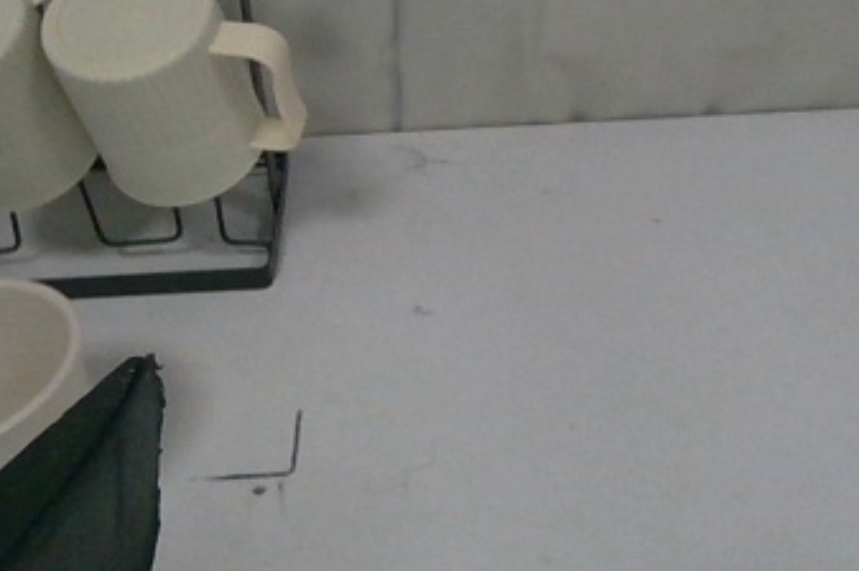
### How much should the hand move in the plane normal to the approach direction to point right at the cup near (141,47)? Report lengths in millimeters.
To center the cup near (141,47) on the tool axis, the gripper moves 137 mm to the left and 108 mm down.

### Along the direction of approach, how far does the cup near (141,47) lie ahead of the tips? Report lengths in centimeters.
Counting only the direction the gripper points, the cup near (141,47) is ahead of the jaw tips by 30.4 cm.

